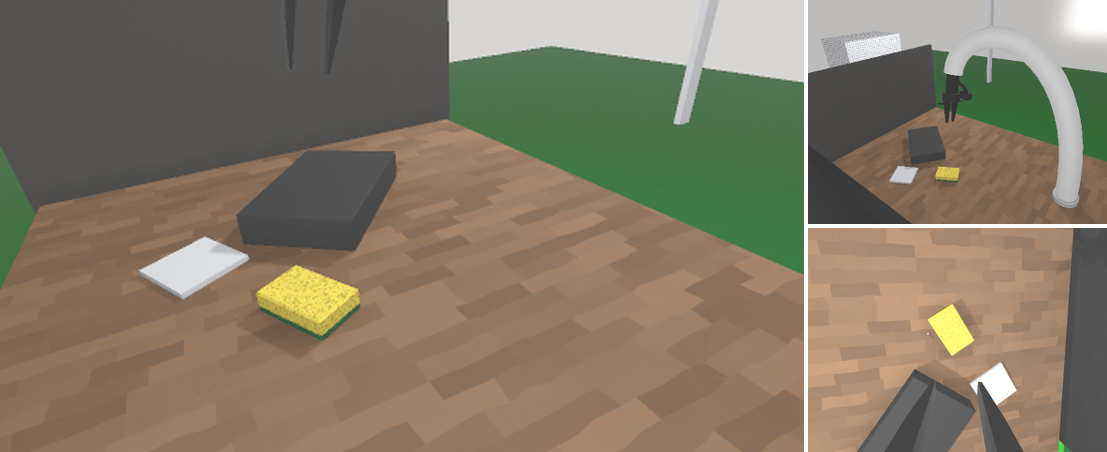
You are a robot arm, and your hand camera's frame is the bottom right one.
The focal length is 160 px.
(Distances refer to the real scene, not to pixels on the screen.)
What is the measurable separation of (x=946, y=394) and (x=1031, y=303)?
305mm

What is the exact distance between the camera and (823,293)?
29.1 centimetres

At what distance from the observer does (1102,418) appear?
1.637 feet

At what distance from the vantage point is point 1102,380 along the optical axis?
19.05 inches

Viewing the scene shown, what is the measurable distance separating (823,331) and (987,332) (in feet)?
1.125

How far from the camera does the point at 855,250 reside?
0.288 metres

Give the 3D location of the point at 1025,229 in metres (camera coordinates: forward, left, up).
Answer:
(0.353, -0.161, 0.259)

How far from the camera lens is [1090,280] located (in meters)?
0.478

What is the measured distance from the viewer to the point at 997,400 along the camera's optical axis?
419 mm

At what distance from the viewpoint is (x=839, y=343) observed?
0.314 meters

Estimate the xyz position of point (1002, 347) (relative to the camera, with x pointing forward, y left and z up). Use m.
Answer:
(0.400, -0.117, -0.019)

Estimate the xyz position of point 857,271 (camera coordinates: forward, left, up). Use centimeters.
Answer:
(29.6, 19.0, 13.2)

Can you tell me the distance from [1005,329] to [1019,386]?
169 millimetres

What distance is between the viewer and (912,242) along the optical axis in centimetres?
30.6

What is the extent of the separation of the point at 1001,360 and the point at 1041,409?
212mm

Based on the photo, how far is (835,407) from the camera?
1.104 feet

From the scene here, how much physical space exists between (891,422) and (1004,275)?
0.403 m
